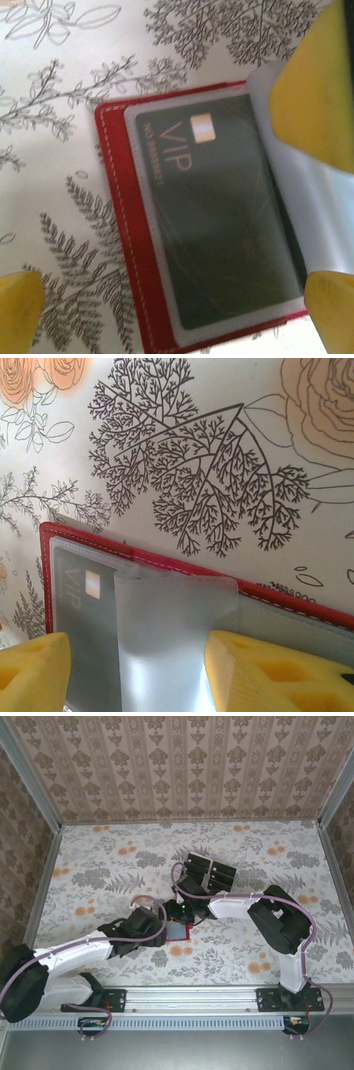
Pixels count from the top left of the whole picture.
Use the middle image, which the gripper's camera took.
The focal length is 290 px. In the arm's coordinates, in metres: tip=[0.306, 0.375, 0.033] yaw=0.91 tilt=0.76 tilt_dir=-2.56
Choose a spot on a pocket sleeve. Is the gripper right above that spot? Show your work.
Pocket sleeve: at (175, 632)
Spot straight below the gripper: (145, 640)
Gap right in the picture ≈ 0.008 m
Gap up in the picture ≈ 0.004 m
Picture right, in the arm's axes = (cos(yaw), sin(yaw)) = (cos(0.91), sin(0.91)) = (0.614, 0.790)
Picture up, in the arm's axes = (-sin(yaw), cos(yaw)) = (-0.790, 0.614)
Move = gap right * picture right + gap up * picture up = 0.008 * (0.614, 0.790) + 0.004 * (-0.790, 0.614) = (0.002, 0.009) m
Goal = tip + move = (0.306, 0.375) + (0.002, 0.009) = (0.308, 0.384) m
Length of the move = sqrt(0.002^2 + 0.009^2) = 0.009 m
Lined up (within 0.02 m)? 0.009 < 0.02, so yes
